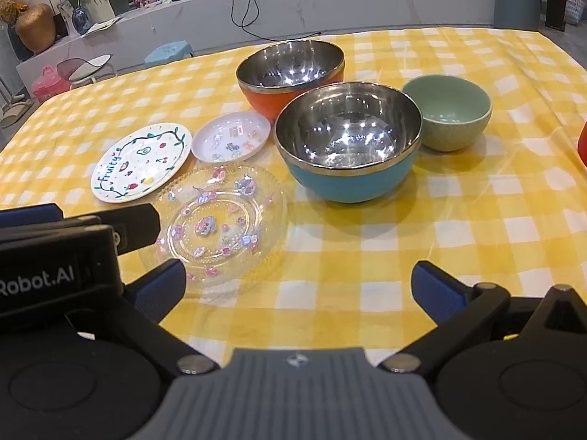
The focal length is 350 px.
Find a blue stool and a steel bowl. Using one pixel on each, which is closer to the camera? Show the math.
Blue stool: at (176, 50), depth ≈ 148.5 cm
Steel bowl: at (348, 141), depth ≈ 32.6 cm
Compare the depths: 32.6 < 148.5
Closer to the camera: steel bowl
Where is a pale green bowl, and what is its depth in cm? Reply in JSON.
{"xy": [455, 108], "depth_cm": 36.3}
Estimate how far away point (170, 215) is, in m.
0.345
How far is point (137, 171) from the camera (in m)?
0.408
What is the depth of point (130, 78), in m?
0.668
